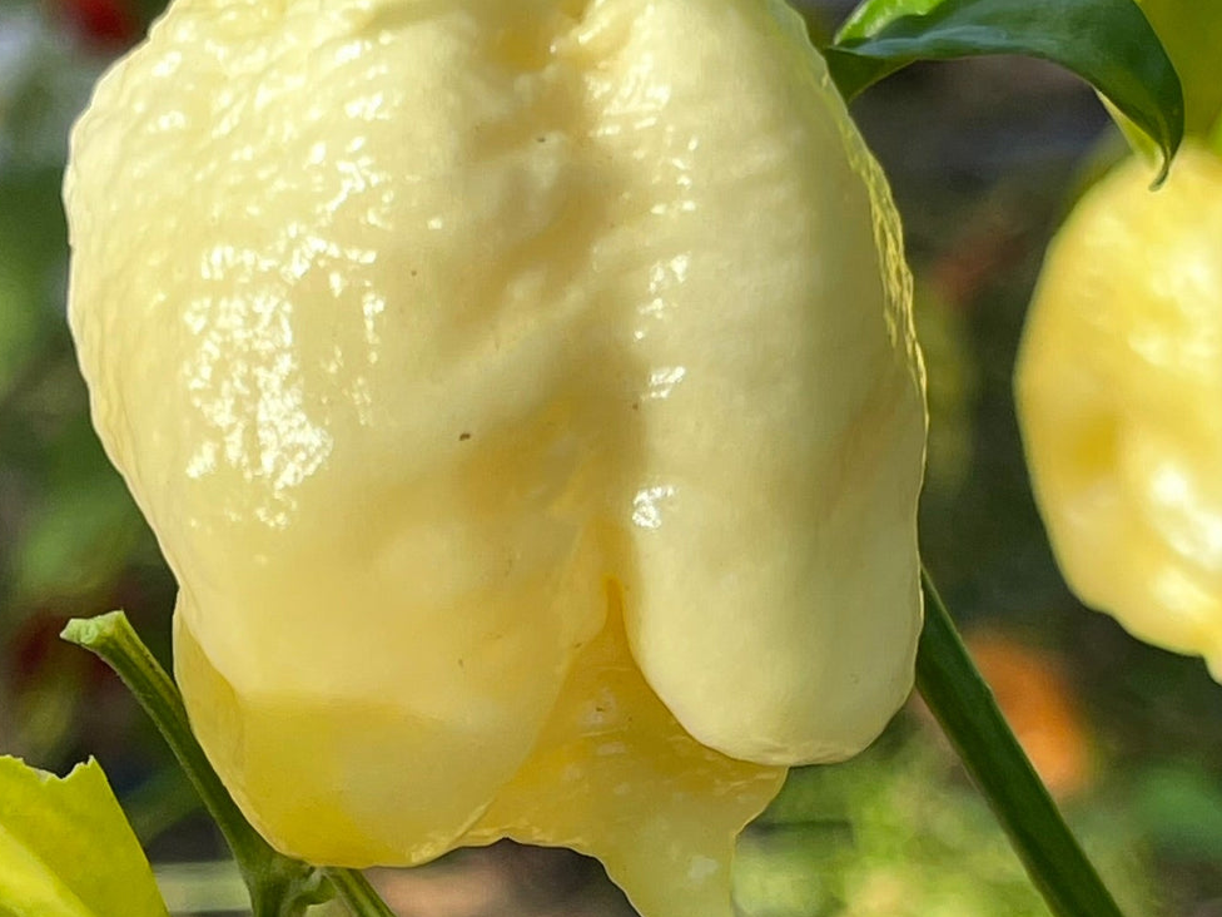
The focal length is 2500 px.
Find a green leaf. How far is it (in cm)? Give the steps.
Position in the image: (1017, 30)
Edge pixels: (854, 14), (1171, 62)
Apparent size = √((1171 - 854)² + (62 - 14)²) = 321 px
Real size ≈ 1.6 cm
Distance = focal length × real size / apparent size = 2500 × 1.6 / 321 = 12.5 cm
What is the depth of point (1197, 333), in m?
0.166
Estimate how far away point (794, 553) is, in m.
0.113
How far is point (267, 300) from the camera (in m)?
0.113
